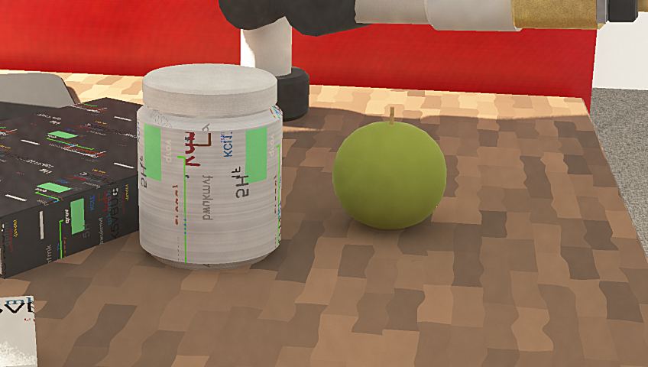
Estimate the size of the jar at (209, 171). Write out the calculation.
Actual size: about 11.5 cm
Edges: (209, 63), (209, 270)
Size in the image = 270 - 63 = 207 px
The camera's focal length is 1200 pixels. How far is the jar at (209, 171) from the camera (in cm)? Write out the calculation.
Depth = focal length * actual size / size in the image = 1200 * 11.5 / 207 = 66.7 cm
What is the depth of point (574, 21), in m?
0.735
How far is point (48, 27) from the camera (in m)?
1.132
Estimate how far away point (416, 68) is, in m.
1.102
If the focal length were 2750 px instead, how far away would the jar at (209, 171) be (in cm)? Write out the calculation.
Depth = focal length * actual size / size in the image = 2750 * 11.5 / 207 = 152.8 cm
